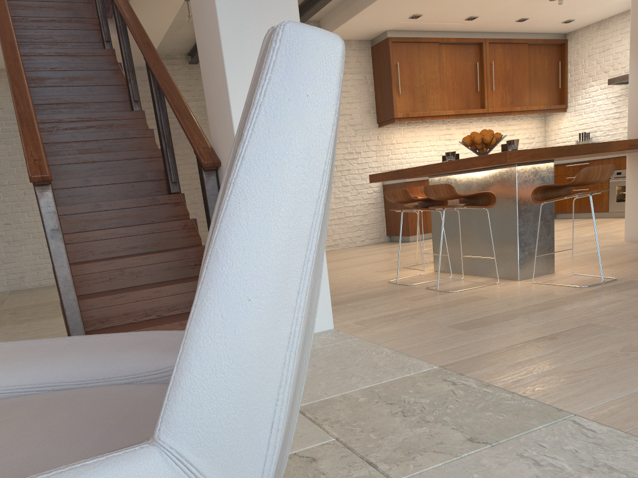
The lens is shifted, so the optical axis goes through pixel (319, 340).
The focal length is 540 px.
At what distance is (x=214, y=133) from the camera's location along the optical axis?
3.12m

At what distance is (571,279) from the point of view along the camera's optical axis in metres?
3.92

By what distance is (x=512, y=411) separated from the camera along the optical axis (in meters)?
1.84

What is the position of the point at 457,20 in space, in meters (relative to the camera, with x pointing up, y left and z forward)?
(4.22, -1.82, 7.18)

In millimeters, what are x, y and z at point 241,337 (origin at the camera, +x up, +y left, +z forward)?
(4, 94, 659)

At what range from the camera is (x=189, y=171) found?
3.60 m

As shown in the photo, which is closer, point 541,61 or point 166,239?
point 166,239

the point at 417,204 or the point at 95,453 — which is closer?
the point at 95,453

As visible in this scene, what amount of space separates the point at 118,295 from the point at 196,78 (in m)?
6.14

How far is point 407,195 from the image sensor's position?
167 inches

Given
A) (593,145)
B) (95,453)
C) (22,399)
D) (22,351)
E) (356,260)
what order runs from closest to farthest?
(95,453)
(22,399)
(22,351)
(593,145)
(356,260)

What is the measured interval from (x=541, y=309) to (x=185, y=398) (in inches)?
115

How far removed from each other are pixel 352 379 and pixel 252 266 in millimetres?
1718

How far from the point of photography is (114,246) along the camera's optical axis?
3684 millimetres

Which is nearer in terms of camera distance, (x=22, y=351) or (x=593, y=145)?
(x=22, y=351)

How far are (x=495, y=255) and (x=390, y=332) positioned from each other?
165 cm

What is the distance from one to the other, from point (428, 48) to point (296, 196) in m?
8.03

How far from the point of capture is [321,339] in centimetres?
306

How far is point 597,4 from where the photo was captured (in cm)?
720

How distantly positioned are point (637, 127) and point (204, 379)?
5.84 metres

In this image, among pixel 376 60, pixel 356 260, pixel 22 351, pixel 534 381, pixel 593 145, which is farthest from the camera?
pixel 376 60

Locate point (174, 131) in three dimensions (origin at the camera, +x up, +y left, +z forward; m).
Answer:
(1.43, 0.99, 3.73)

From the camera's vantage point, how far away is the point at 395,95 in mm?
7418
